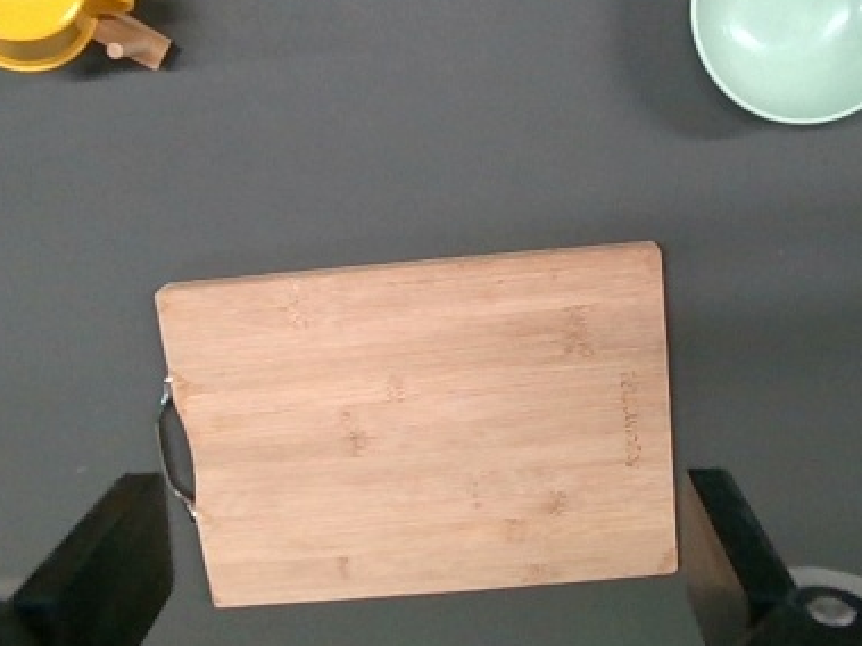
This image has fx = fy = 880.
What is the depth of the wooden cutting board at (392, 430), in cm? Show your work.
True size ≈ 32.2 cm
Endpoints: (192, 447), (668, 407)
Size in the image = √((668 - 192)² + (447 - 407)²) = 478 px
Distance = focal length × true size / size in the image = 880 × 32.2 / 478 = 59.3 cm
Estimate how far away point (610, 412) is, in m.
0.588
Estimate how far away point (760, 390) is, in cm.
59.8
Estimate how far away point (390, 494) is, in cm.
60.3
